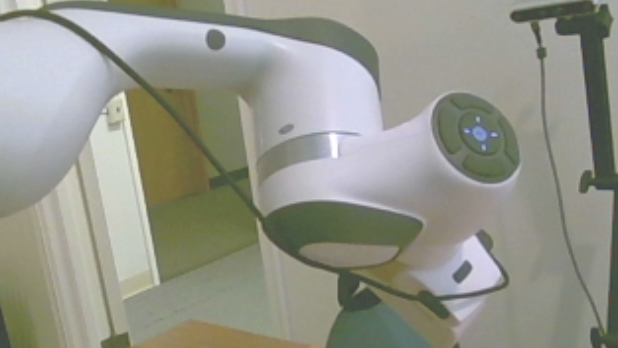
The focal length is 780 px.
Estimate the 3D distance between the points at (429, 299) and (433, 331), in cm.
7.2
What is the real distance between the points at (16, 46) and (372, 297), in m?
0.429
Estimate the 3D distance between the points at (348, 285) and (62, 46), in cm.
40.8
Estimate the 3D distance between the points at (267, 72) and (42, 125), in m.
0.187
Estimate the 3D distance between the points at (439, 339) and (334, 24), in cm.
29.5
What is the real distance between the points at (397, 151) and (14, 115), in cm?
23.3
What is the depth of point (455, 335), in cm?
65.5
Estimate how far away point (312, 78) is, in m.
0.536
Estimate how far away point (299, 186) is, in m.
0.508
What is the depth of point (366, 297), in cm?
75.7
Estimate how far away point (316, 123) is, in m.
0.522
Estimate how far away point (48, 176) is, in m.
0.428
